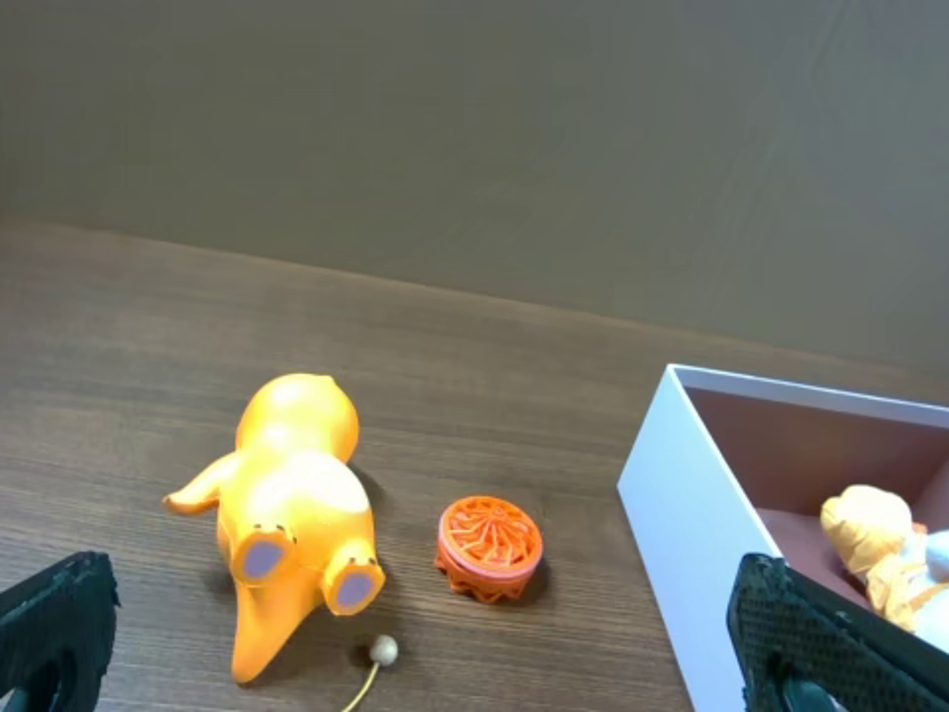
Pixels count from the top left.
hey, in this photo is the toy on the left or right side of the small orange ridged disc?

left

Looking at this image, is the small orange ridged disc too wide for a gripper whose fingers open to 2 centimeters? (yes/no)

yes

